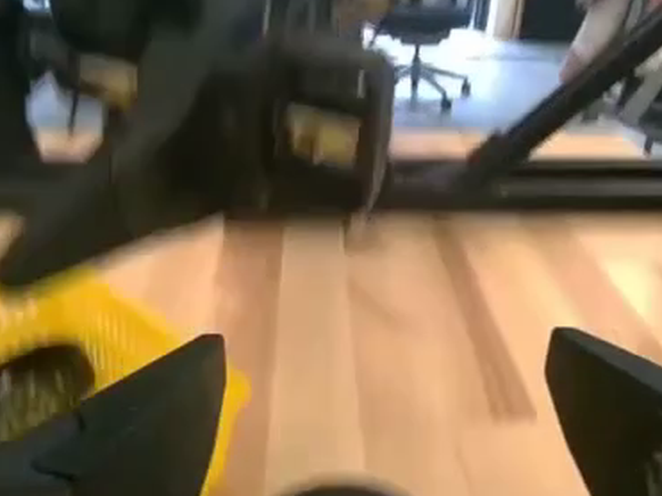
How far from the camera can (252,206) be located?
0.184m

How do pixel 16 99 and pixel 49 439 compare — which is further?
pixel 16 99

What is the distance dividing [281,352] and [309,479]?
0.085 m

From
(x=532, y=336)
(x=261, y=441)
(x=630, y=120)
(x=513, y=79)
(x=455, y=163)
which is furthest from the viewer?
(x=513, y=79)

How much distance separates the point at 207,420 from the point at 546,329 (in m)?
0.288

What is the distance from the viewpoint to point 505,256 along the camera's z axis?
41.1 cm

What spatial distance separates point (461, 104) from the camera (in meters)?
3.087

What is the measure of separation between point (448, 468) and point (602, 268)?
0.214 m

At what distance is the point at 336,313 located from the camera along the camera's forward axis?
1.157ft

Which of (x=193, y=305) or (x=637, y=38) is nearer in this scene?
(x=193, y=305)

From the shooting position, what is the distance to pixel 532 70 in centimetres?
364.5

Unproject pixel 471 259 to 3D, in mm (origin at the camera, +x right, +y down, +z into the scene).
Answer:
(100, 8, 408)

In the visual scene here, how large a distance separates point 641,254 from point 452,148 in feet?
0.670

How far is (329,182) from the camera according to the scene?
0.187 m

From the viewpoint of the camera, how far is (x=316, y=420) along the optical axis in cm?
27.9

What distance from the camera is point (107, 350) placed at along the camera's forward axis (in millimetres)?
283

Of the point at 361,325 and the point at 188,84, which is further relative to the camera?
the point at 361,325

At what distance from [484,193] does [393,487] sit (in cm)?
27.8

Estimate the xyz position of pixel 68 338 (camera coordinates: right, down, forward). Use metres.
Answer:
(-0.132, 0.045, 0.292)

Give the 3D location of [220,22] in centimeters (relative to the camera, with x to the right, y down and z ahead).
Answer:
(-3.4, -6.9, 17.7)

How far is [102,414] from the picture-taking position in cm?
7.1

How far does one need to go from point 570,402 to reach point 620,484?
0.017 metres

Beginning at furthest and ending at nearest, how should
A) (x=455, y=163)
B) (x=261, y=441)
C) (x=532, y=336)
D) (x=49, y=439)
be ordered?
(x=455, y=163)
(x=532, y=336)
(x=261, y=441)
(x=49, y=439)
